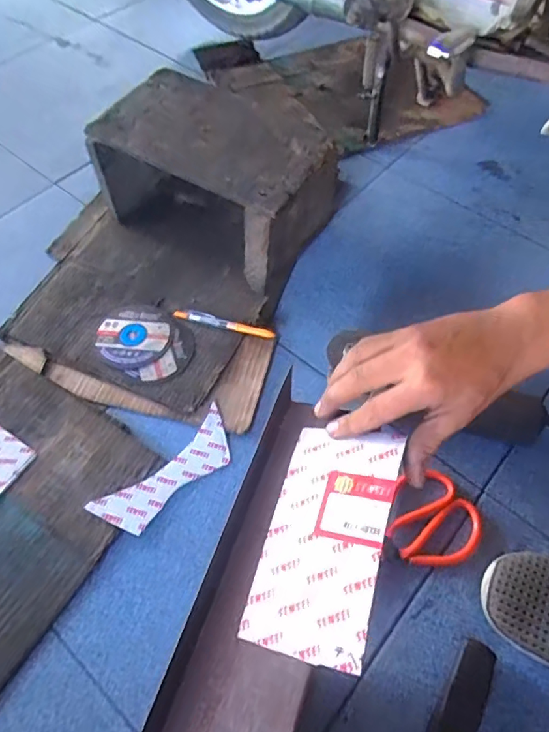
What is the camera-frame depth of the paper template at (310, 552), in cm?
34.1
